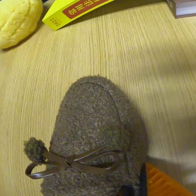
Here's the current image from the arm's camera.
Query: Which would the camera see as farther away: the yellow bun-shaped cushion at (x=11, y=20) or the surface at (x=146, y=52)?
Result: the yellow bun-shaped cushion at (x=11, y=20)
Query: Is the surface at (x=35, y=182) out past 0.4 m from the camera? True or false?
Result: false
Query: Between the yellow bun-shaped cushion at (x=11, y=20) and the surface at (x=146, y=52), what's the distance?
Result: About 0.293 m apart.
Query: Report the depth value at the surface at (x=177, y=141).
Result: Close to 0.156 m.
Query: Is the distance from the camera to the surface at (x=5, y=132) greater than the distance to the surface at (x=195, y=125)? True or false?
Result: true
Query: Say the depth of the surface at (x=103, y=19).
Result: Somewhere near 0.280 m.
Query: Find the distance between the surface at (x=103, y=19) and the surface at (x=5, y=132).
Result: 0.284 m or so.
